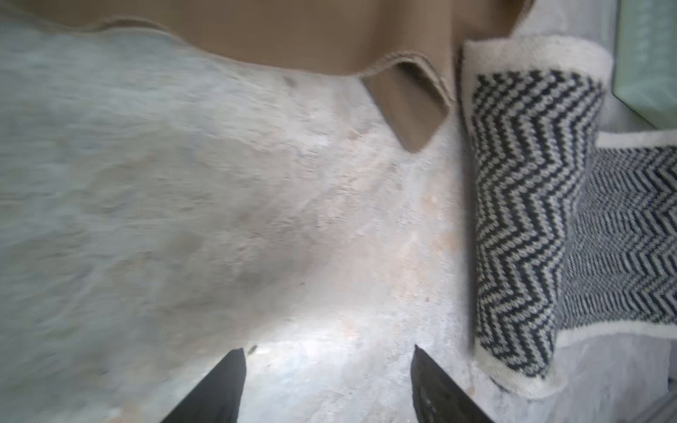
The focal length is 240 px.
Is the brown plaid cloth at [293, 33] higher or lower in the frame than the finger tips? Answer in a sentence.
In the frame, the brown plaid cloth at [293, 33] appears higher than the finger tips.
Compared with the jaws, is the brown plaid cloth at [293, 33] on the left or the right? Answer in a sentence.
To bring the tool in line with the brown plaid cloth at [293, 33], nudge it left.
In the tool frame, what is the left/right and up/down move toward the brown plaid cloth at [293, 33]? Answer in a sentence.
The alignment correction needed for the brown plaid cloth at [293, 33] in the gripper frame is 20 mm to the left and 111 mm up.
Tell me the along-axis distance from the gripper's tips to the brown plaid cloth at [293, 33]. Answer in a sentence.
Measured along the approach axis, the fingertips are short of the brown plaid cloth at [293, 33] by 84 mm.
